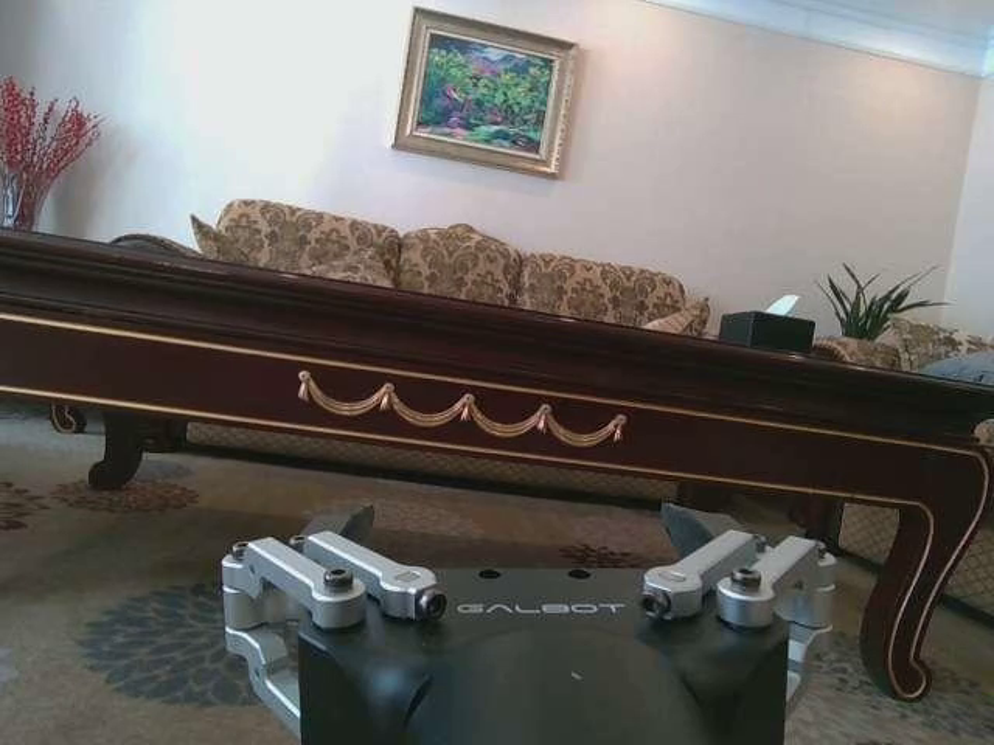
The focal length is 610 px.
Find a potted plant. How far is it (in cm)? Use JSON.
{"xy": [864, 314], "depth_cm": 285.1}
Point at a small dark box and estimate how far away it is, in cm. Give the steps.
Location: (761, 329)
Edge pixels: (722, 324), (812, 337)
Span in the image = √((812 − 722)² + (337 − 324)²) = 91 px
Real span ≈ 16.4 cm
Depth = focal length × real span ÷ span in the image = 610 × 16.4 ÷ 91 = 109.9 cm
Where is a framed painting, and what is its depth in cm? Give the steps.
Location: (485, 97)
Edge pixels: (405, 77), (566, 107)
Span in the image = √((566 − 405)² + (107 − 77)²) = 164 px
Real span ≈ 77.5 cm
Depth = focal length × real span ÷ span in the image = 610 × 77.5 ÷ 164 = 288.3 cm
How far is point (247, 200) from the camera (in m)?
2.512
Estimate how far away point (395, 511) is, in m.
1.614
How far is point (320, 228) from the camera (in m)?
2.515
